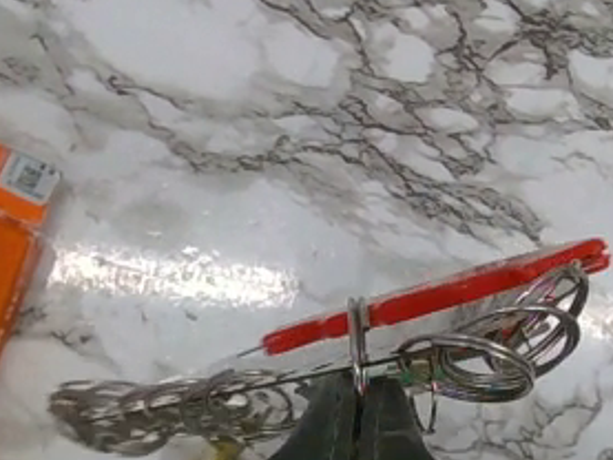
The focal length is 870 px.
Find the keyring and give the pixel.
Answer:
[490, 354]

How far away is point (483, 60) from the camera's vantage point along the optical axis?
374 millimetres

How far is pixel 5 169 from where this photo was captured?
13.17 inches

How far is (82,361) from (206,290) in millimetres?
54

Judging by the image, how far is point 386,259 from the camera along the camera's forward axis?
35.8cm

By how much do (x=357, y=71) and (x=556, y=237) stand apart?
110mm

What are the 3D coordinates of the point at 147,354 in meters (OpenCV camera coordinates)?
(-0.061, 0.049, 0.345)

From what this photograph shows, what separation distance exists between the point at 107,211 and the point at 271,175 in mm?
66

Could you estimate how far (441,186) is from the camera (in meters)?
0.36

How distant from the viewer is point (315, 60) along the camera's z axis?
368mm

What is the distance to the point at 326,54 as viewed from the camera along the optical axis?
36.9 centimetres

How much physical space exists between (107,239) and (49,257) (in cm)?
2.3

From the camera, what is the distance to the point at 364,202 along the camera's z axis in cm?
36.1

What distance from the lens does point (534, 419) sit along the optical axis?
1.159ft

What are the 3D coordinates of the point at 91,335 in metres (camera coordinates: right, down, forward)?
(-0.082, 0.041, 0.345)
